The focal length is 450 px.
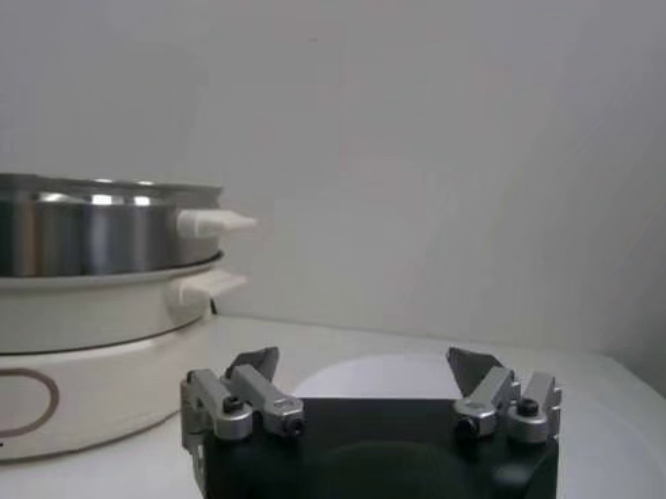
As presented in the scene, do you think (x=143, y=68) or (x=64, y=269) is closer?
(x=64, y=269)

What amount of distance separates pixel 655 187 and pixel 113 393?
75.7 cm

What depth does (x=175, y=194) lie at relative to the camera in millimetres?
400

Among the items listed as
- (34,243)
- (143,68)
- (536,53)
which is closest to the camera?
(34,243)

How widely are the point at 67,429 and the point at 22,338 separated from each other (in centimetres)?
8.2

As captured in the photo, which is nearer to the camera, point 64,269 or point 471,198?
point 64,269

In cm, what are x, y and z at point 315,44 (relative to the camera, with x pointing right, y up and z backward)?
(-2.8, 32.7, -70.8)

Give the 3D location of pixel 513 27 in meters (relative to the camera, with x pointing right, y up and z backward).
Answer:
(0.270, 0.331, -0.654)

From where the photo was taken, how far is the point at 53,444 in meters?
0.35

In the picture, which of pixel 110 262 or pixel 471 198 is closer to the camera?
pixel 110 262

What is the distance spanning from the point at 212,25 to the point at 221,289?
517 mm

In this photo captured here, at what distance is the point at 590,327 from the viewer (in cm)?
69.5

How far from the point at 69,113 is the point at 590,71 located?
0.86 meters

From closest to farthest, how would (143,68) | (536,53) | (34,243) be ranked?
1. (34,243)
2. (536,53)
3. (143,68)

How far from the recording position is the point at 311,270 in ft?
2.48

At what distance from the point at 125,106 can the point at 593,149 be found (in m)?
0.77

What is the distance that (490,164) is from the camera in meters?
0.69

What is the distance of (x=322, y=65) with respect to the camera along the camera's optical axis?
0.71 metres

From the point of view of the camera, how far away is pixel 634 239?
66.7 centimetres

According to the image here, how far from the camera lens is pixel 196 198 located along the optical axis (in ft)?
1.39

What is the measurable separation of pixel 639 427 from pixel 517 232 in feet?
1.05

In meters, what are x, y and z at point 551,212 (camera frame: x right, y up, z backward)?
(0.341, 0.058, -0.681)

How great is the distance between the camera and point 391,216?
723 mm
